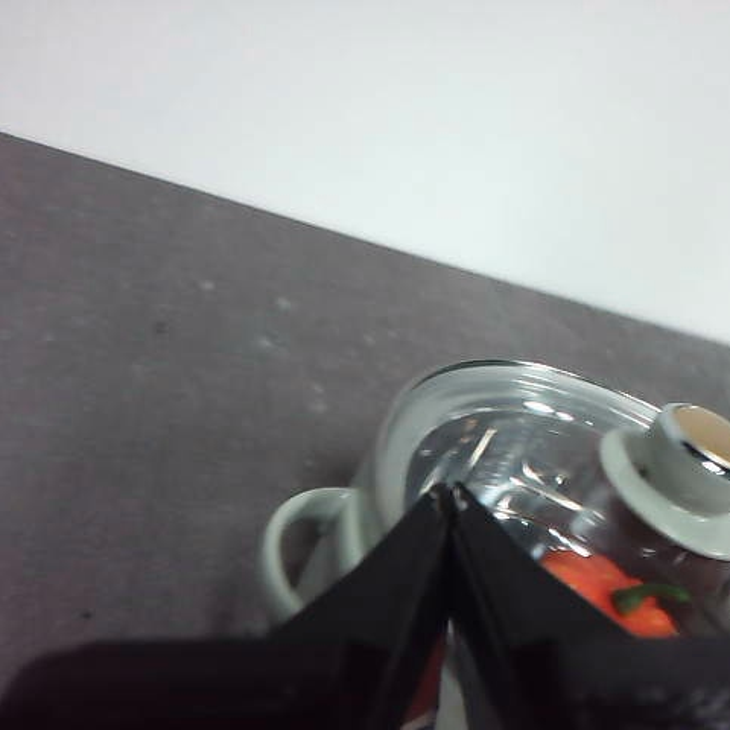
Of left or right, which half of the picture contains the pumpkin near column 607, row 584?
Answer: Right.
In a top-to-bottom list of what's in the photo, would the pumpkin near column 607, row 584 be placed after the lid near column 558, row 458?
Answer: Yes.
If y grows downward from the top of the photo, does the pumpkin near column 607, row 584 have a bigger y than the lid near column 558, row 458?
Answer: Yes.
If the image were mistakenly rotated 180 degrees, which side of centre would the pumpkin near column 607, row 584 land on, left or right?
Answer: Left.
